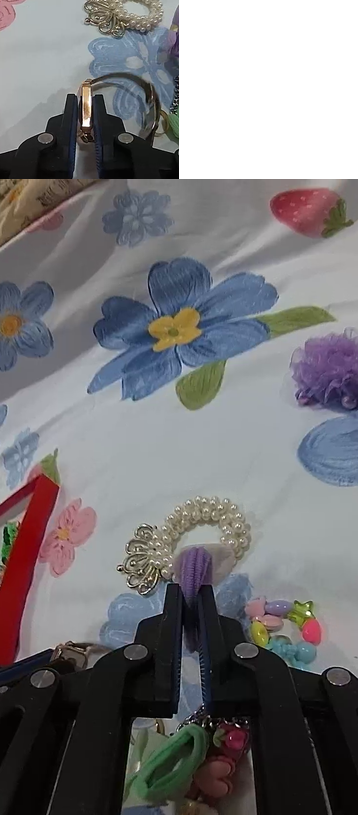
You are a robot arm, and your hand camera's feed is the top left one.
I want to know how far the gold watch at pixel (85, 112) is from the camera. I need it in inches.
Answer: 4.7
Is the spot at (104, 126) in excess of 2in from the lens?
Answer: Yes.
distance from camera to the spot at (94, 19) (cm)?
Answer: 17.1
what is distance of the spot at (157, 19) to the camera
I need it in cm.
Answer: 18.7
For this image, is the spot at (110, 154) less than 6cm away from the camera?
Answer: No.
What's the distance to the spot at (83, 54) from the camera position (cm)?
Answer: 15.9
